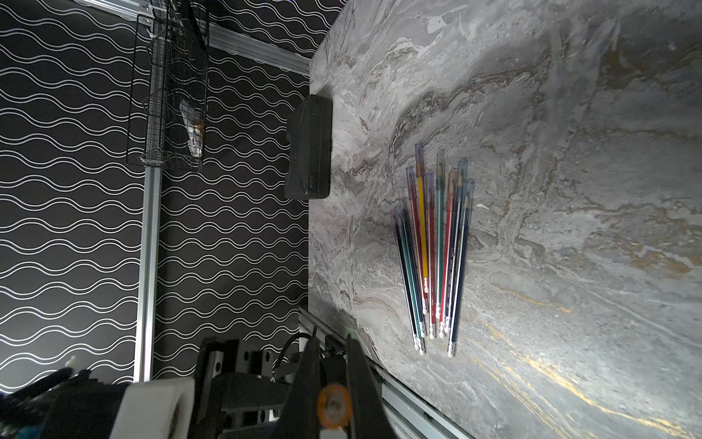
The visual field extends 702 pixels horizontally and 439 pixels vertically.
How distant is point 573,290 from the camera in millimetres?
205

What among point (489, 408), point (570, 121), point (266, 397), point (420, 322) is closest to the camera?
point (266, 397)

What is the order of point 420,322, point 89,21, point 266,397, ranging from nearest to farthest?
point 266,397
point 420,322
point 89,21

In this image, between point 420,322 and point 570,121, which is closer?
point 570,121

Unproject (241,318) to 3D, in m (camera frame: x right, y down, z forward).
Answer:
(-0.274, 0.269, 0.685)

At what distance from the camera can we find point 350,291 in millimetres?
512

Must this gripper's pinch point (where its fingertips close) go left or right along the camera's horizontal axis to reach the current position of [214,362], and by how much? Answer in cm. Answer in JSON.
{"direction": "left", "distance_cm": 9.2}

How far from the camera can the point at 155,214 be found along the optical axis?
1.917ft

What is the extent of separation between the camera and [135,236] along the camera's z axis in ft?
1.903

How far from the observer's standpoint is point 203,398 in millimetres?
165

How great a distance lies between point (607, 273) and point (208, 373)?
1.005ft

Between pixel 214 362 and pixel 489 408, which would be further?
pixel 489 408

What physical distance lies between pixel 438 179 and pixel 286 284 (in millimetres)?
575

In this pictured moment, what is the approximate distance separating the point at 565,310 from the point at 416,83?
1.031 ft

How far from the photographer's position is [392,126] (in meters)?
0.415

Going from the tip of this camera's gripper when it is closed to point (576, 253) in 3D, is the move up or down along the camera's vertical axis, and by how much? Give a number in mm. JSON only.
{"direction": "up", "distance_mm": 21}

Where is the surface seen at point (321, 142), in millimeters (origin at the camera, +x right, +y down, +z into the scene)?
(-46, -165, 598)

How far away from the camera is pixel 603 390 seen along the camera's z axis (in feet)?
0.616

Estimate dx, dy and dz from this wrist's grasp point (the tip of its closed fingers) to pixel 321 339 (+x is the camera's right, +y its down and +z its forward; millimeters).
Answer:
(-48, 238, 516)

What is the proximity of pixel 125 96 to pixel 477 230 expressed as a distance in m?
0.797

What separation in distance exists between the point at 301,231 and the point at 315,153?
10.97 inches

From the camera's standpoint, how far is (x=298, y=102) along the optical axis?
814 mm

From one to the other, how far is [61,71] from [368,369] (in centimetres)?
84.9

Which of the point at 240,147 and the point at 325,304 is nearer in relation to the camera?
the point at 325,304

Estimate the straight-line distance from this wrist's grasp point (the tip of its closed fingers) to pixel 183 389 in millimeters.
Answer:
96

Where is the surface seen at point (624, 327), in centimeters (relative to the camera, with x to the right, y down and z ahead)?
(20.9, 7.7, 18.0)

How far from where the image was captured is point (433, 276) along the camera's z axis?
32.7 centimetres
